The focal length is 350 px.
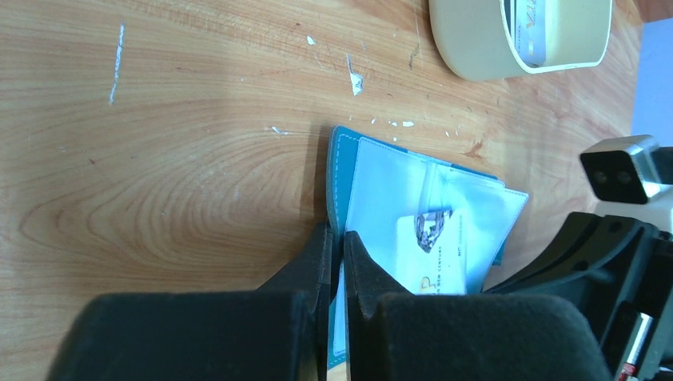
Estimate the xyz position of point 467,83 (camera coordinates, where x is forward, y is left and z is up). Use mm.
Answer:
(219, -84, 68)

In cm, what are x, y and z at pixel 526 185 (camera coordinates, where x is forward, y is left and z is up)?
(29.6, -16.5, 0.5)

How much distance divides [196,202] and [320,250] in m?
0.045

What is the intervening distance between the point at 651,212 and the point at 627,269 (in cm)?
5.3

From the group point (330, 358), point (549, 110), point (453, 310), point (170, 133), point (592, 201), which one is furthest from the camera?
point (592, 201)

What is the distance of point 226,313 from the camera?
0.033 metres

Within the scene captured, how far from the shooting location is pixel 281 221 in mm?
139

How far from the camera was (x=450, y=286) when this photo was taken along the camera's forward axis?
20.1 cm

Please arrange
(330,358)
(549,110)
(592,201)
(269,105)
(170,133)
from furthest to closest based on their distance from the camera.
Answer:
(592,201), (549,110), (330,358), (269,105), (170,133)

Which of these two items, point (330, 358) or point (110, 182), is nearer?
point (110, 182)

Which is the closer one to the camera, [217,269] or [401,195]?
[217,269]

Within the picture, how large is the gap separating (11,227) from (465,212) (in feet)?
0.653

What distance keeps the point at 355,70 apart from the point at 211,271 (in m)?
0.105

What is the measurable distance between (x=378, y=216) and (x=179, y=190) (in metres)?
0.087

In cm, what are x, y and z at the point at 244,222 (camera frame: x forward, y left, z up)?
(12.9, 3.4, -1.2)

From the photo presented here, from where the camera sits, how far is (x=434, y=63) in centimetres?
19.5

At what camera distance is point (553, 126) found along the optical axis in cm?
32.7

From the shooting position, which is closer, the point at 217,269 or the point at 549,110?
the point at 217,269

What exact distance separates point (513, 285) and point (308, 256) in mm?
166

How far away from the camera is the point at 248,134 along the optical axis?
0.416ft

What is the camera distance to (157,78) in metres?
0.106

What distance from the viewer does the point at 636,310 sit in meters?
0.190

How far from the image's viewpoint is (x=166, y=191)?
0.363ft
